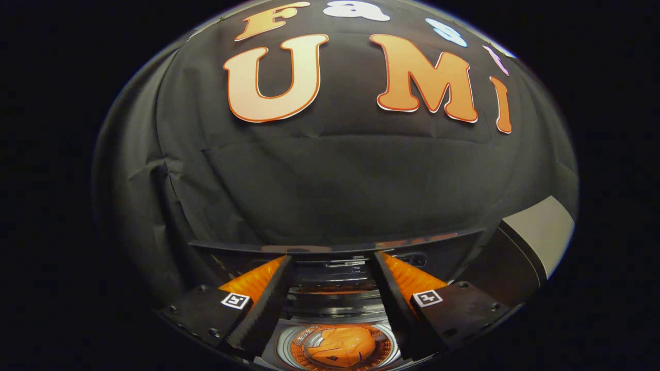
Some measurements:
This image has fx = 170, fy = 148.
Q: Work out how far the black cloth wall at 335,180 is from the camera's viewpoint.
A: 49 cm
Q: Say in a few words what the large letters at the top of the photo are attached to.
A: A black cloth backdrop
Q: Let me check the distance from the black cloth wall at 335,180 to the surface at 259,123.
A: 30 cm
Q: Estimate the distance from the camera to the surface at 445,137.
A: 42 cm
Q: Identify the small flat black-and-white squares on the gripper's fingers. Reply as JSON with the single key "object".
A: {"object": "fiducial markers"}
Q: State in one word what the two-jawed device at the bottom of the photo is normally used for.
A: Gripping
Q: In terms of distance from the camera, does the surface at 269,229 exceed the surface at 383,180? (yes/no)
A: yes
